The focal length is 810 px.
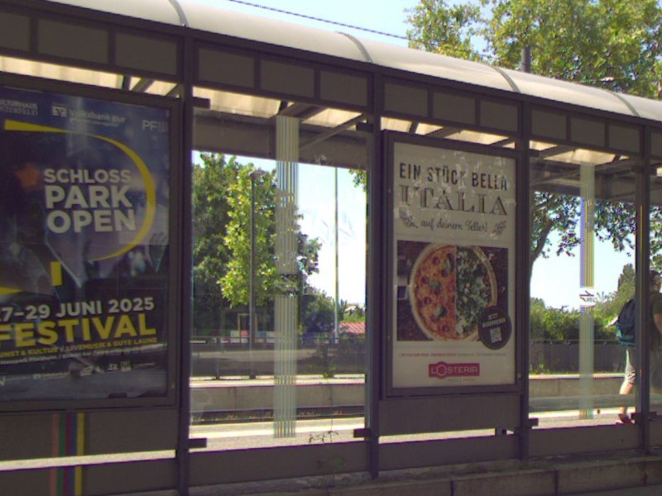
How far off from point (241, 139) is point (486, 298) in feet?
8.61

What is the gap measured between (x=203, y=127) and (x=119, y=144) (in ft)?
7.26

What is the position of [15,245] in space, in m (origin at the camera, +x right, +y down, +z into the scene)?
(-1.77, -0.01, 4.70)

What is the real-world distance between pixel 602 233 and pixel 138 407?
40066 millimetres

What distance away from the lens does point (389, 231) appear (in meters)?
5.94

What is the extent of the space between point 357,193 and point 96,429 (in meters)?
2.31

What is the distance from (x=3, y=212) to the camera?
4.70m

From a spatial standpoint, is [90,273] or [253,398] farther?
[253,398]

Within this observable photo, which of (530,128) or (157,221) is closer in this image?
(157,221)

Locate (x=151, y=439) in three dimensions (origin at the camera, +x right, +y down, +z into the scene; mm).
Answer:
(-1101, 1133, 4999)

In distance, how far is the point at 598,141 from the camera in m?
6.97

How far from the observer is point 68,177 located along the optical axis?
4898 mm

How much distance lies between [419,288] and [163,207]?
197 cm

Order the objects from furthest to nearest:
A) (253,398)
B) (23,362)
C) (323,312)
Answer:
1. (323,312)
2. (253,398)
3. (23,362)

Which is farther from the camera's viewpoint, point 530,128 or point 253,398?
point 253,398

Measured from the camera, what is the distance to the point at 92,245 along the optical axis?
492 centimetres

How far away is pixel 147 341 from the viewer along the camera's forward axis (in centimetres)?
500

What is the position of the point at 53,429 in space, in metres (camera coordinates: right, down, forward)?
(-1.61, 1.02, 4.74)

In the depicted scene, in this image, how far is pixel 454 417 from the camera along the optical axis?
19.8 feet

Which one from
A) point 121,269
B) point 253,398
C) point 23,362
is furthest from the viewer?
point 253,398

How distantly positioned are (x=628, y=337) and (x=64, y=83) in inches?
241

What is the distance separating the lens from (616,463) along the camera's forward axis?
21.4ft

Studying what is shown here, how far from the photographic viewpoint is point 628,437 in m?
6.90
